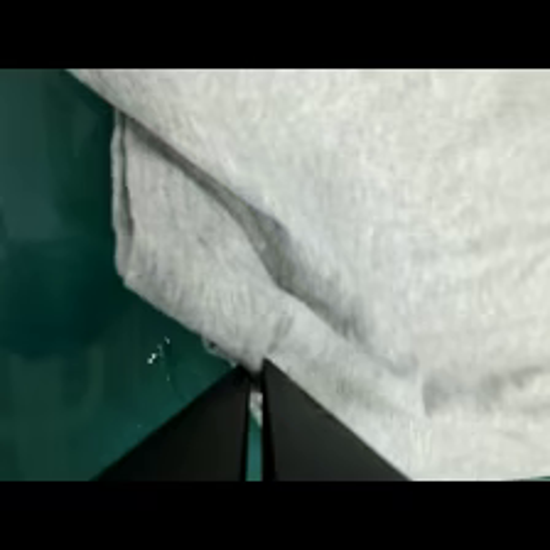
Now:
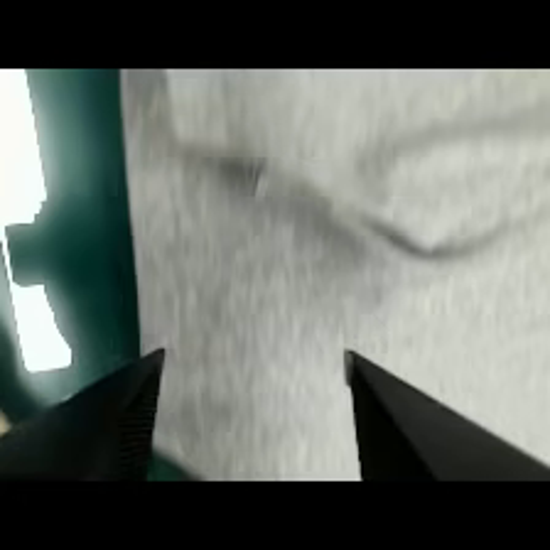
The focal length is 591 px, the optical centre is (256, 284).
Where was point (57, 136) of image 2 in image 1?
out of view
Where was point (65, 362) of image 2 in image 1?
out of view
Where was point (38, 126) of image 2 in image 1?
out of view
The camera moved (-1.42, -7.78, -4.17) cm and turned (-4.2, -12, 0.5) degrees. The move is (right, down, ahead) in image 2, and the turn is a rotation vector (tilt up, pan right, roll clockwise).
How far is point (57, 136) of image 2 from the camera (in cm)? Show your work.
In image 1: out of view, so can't triangulate
Estimated depth ≈ 21.1 cm
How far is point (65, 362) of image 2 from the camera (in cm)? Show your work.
In image 1: out of view, so can't triangulate
Estimated depth ≈ 23.9 cm
